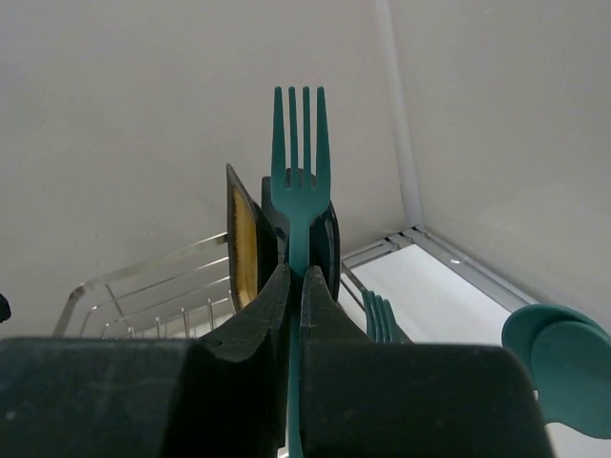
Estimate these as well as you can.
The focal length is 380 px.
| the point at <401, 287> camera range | 54.4 cm. |
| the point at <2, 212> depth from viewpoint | 50.5 cm. |
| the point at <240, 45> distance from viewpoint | 52.9 cm. |
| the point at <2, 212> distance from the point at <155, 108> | 25.0 cm. |
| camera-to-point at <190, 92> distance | 52.9 cm. |
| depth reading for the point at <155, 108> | 52.1 cm. |
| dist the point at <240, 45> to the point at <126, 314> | 41.4 cm. |
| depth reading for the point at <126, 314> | 52.6 cm. |
